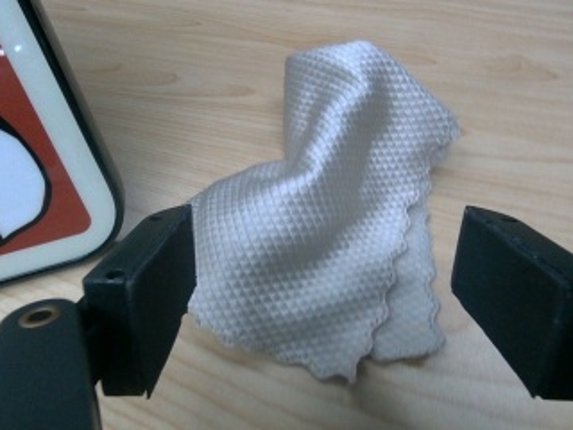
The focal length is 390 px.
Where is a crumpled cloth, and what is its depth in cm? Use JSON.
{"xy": [328, 215], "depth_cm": 14.3}
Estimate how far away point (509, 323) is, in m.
0.078
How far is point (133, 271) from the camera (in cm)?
6.8
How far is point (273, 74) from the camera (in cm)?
23.2
